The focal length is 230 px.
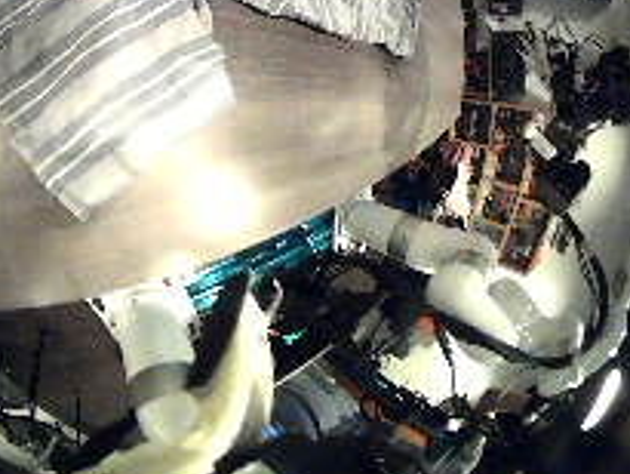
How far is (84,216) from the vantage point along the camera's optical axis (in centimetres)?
12.4

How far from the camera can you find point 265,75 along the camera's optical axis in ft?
0.59

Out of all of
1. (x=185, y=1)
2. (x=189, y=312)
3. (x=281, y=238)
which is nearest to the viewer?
(x=185, y=1)

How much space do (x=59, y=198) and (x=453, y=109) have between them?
2.968 ft

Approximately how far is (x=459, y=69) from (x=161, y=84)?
889 mm

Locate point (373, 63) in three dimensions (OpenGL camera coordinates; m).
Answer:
(0.099, 0.242, -0.277)

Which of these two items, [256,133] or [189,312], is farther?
[189,312]

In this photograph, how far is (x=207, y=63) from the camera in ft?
0.42

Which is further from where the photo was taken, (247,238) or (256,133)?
(247,238)

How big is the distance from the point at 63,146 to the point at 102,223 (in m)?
0.07

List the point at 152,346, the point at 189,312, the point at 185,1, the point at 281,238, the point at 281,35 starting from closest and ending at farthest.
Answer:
the point at 185,1, the point at 281,35, the point at 152,346, the point at 189,312, the point at 281,238

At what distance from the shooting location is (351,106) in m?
0.28

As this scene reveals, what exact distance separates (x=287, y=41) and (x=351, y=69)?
0.11 metres

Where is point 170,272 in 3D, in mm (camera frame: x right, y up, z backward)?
(-141, -44, -213)

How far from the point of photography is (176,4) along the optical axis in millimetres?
86

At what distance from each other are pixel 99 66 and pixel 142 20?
0.05 meters

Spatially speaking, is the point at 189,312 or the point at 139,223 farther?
the point at 189,312

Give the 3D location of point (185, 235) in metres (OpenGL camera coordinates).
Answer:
(-0.121, -0.005, -0.206)

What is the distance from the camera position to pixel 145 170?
15.0cm

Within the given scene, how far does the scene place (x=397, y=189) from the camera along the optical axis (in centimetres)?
238.0

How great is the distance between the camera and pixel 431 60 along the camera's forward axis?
0.41 metres

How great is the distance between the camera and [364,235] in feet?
1.65

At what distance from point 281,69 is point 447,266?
15.01 inches
